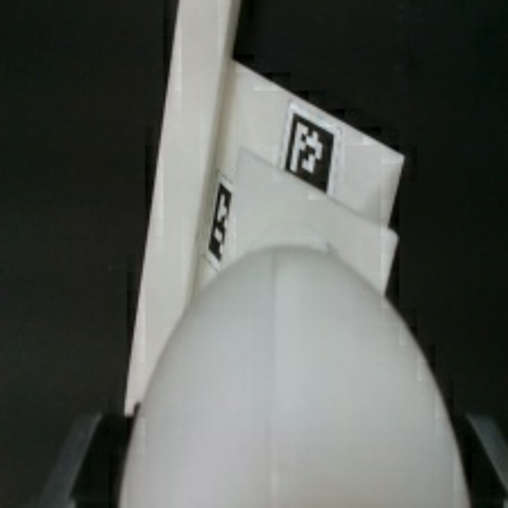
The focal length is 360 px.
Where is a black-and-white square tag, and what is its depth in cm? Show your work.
Position in the image: (309, 148)
Edges: (283, 144), (335, 152)
Apparent span = √((335 - 283)² + (152 - 144)²) = 53 px
Real span ≈ 2.4 cm
Distance from the camera = focal length · real span / apparent span = 360 · 2.4 / 53 = 16.3 cm
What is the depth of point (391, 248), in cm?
12.0
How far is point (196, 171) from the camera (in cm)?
15.6
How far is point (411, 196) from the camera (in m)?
0.180
